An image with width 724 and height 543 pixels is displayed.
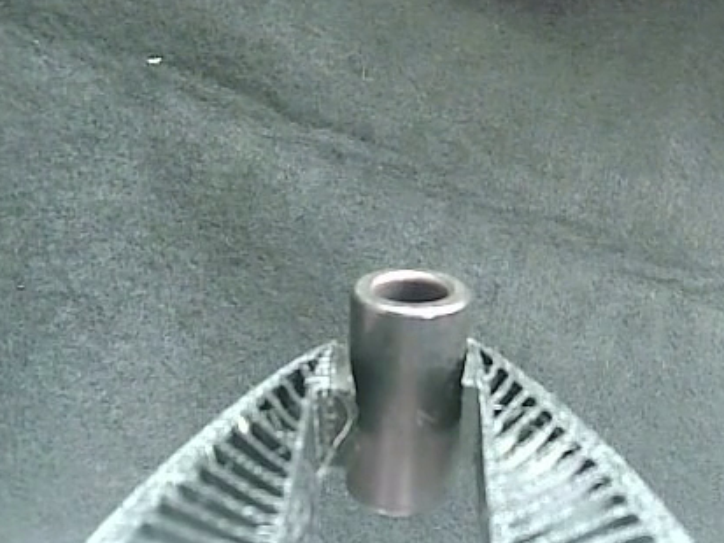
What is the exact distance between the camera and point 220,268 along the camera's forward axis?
24.4cm

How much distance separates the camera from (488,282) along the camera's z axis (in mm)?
258

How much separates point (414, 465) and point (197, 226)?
14.1 cm

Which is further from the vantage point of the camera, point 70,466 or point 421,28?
point 421,28

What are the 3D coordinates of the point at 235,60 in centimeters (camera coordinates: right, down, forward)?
(-4.2, -7.1, 26.8)

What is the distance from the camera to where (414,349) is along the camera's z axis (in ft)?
0.380

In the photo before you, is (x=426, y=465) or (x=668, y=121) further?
(x=668, y=121)

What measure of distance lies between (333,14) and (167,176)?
8.5cm

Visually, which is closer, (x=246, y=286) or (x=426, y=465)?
(x=426, y=465)

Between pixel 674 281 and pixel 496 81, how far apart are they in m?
0.095

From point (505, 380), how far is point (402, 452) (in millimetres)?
21

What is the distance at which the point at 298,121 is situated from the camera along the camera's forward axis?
0.265m

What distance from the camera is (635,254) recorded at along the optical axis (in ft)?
0.887

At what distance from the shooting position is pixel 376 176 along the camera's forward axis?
0.263 m

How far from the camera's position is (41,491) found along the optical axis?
21.5cm

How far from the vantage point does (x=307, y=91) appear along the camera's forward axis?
0.883ft

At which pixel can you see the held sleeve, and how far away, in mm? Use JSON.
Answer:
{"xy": [409, 416], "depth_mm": 121}

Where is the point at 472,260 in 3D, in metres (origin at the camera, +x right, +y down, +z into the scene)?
(0.036, -0.004, 0.260)
